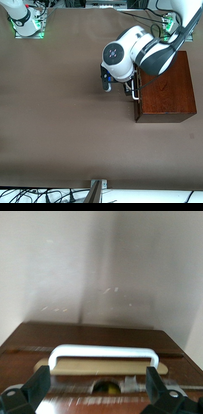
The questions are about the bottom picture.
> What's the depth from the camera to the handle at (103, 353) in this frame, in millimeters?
Depth: 236 mm.
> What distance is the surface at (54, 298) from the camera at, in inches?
Approximately 14.1 in.
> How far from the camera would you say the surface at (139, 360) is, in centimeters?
About 26.4 cm.
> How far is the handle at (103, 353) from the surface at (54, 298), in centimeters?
Around 18.4 cm, point to point.
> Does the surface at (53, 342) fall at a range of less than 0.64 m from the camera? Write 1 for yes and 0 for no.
1
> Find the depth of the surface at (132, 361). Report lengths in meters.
Its depth is about 0.262 m.
